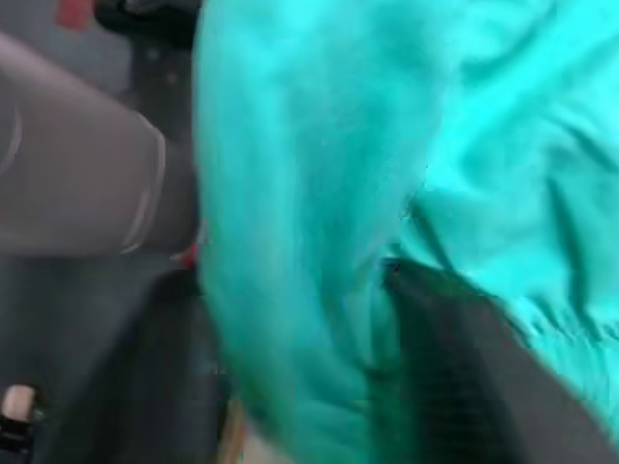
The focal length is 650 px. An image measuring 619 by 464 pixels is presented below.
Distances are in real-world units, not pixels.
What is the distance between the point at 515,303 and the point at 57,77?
23.6 cm

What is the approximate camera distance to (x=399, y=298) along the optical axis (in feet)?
0.272

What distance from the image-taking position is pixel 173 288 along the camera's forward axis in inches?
2.95

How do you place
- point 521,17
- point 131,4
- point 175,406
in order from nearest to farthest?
point 175,406 < point 521,17 < point 131,4

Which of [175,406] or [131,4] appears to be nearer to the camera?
[175,406]

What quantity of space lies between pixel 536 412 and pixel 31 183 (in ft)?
0.790

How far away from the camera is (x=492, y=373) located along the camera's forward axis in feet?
0.239

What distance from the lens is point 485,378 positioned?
2.85 inches

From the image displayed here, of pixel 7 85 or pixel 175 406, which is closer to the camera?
pixel 175 406

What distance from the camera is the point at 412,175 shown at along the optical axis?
8.2cm

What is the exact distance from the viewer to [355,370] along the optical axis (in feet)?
0.281

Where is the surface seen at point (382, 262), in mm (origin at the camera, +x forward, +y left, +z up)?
(86, -9, -4)

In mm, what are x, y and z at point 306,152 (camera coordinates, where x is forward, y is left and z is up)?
(75, 0, 9)

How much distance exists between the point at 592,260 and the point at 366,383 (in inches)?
1.94

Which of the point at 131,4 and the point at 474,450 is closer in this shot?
the point at 474,450

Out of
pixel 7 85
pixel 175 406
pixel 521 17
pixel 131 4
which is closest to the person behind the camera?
pixel 175 406

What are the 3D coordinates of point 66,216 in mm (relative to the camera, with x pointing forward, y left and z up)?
(293, 114, 7)

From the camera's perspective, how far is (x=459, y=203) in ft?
0.337

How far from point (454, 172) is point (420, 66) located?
2.8cm

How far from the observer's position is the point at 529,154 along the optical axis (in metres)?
0.107

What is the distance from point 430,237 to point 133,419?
57 millimetres

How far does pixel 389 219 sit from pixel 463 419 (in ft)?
0.082

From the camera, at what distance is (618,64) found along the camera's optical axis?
0.110m
